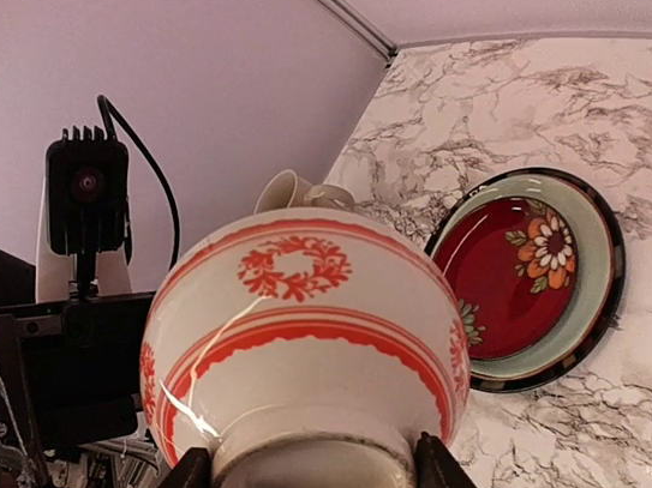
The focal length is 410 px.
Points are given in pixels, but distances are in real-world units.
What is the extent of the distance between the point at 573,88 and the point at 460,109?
170 mm

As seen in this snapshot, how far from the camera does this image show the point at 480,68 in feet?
1.751

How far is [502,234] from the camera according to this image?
14.88 inches

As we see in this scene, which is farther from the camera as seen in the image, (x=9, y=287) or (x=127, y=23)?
(x=127, y=23)

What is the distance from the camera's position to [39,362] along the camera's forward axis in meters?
0.150

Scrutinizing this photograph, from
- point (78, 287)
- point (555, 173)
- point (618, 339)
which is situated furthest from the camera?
point (555, 173)

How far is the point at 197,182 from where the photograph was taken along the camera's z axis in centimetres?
70.0

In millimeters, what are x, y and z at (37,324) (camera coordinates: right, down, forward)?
(-130, 36, 153)

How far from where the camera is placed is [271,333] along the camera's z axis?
0.091 metres

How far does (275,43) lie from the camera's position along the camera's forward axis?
0.700 meters

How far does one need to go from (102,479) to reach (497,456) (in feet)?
4.548

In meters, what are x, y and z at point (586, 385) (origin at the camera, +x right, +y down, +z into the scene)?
(0.216, 0.113, 0.281)

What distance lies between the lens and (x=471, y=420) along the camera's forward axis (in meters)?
0.347

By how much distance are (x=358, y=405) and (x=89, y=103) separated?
26.71 inches

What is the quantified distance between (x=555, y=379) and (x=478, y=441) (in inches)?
3.84

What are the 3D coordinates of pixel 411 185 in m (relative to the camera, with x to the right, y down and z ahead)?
(0.116, -0.080, 0.554)

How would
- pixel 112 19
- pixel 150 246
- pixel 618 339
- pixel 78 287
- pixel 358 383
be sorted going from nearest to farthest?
pixel 358 383 → pixel 78 287 → pixel 618 339 → pixel 112 19 → pixel 150 246

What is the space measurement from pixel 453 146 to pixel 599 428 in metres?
0.382

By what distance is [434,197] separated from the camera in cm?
51.1

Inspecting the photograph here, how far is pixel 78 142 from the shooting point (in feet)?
0.481

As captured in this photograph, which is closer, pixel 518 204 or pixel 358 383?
pixel 358 383

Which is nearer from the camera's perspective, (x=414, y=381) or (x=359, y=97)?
(x=414, y=381)

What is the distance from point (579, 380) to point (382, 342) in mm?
291
